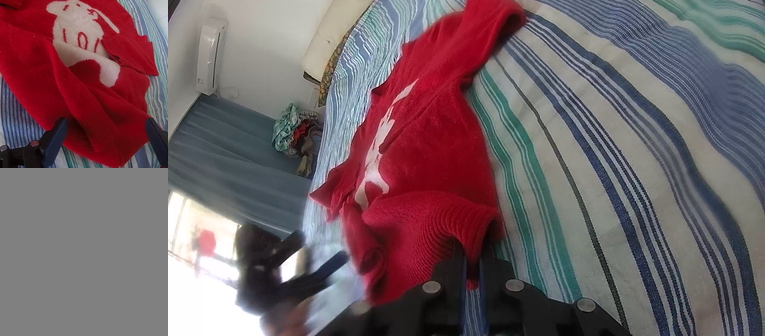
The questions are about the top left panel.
<question>Compute the depth of the point at (138, 9) in camera coordinates. (Unit: cm) Number only.</question>
<answer>48.6</answer>
<question>Can you tell me whether the point at (14, 119) or the point at (82, 5) is closer to the camera?</question>
<answer>point at (14, 119)</answer>
<question>At what distance from the camera does the point at (71, 96) appear (cm)? Number only.</question>
<answer>11.9</answer>
<question>I want to know how far the point at (28, 14) is from the camera. (Unit: cm) Number only.</question>
<answer>14.6</answer>
